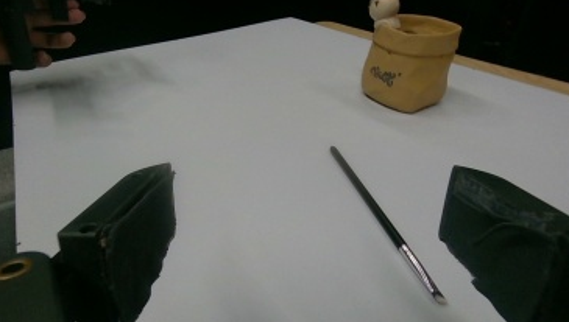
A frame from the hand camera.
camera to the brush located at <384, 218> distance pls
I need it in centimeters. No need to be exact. 22 centimeters.
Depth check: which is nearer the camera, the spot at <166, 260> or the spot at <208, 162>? The spot at <166, 260>.
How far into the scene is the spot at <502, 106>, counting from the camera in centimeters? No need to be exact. 35 centimeters.
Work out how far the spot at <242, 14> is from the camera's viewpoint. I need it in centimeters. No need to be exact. 126 centimeters.
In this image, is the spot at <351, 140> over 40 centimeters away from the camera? No.
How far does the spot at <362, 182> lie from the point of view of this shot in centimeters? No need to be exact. 25 centimeters.
